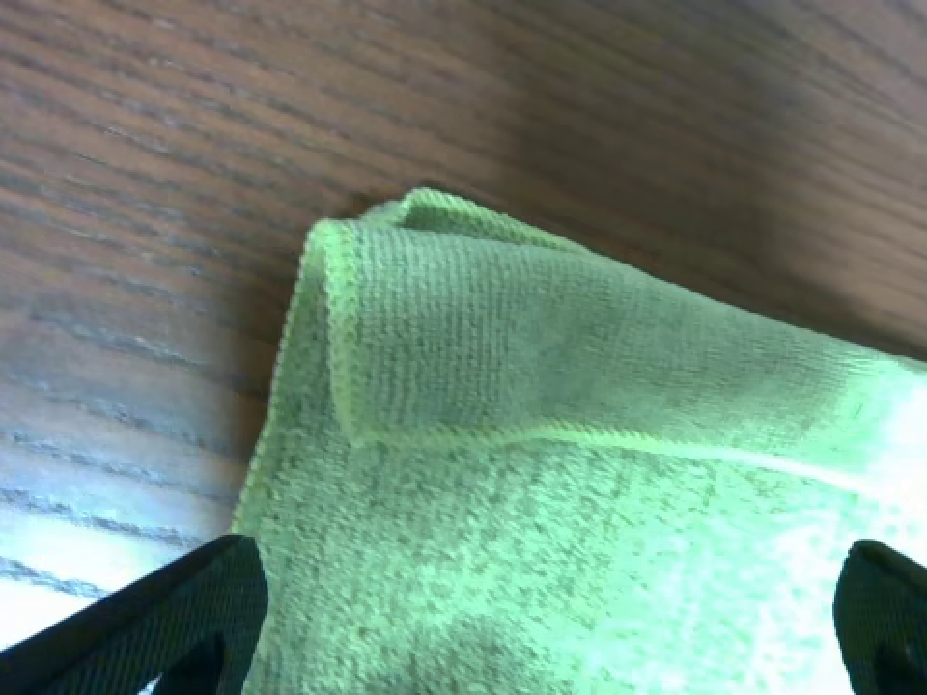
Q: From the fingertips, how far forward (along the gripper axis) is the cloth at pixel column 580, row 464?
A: 0.044 m
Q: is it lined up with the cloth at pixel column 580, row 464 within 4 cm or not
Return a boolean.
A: true
